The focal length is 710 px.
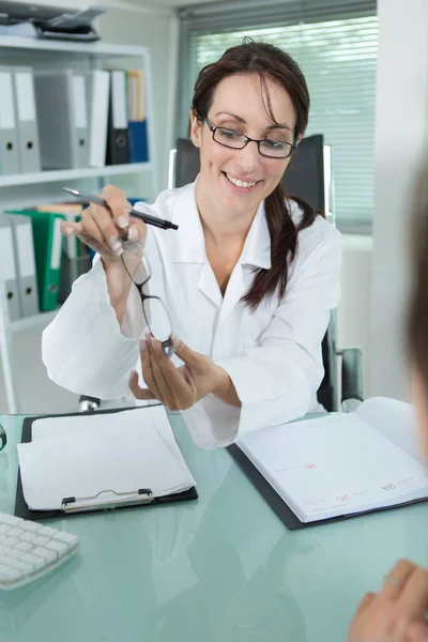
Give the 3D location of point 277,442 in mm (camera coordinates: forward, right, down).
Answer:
(1162, 105, 200)

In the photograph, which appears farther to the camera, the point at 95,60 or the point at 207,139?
the point at 95,60

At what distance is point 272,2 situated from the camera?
2.88 meters

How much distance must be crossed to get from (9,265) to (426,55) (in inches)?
57.9

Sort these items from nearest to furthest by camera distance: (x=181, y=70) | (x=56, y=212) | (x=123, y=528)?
(x=123, y=528), (x=56, y=212), (x=181, y=70)

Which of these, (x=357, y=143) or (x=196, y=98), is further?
(x=357, y=143)

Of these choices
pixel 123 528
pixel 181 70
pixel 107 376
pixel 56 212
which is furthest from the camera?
pixel 181 70

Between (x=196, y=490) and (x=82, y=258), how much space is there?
1.69m

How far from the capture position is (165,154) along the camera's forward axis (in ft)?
10.7

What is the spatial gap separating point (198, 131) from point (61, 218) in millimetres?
1039

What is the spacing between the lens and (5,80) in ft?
7.36

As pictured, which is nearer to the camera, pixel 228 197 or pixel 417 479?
pixel 417 479

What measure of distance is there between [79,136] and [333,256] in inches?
53.7

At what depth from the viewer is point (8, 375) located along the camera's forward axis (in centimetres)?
207

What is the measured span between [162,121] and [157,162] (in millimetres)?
183

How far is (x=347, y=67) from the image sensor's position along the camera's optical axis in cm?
276

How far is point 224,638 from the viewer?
73cm

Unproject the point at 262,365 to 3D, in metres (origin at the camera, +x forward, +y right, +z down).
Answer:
(1.17, 0.08, 0.07)

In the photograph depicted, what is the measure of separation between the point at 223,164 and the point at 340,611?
0.93 m

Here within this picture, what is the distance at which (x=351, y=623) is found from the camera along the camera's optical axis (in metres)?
0.68

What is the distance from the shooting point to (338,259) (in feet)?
5.07

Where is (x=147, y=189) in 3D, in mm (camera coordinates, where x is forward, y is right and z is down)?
(3166, -300, -588)

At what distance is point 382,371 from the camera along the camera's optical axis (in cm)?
245
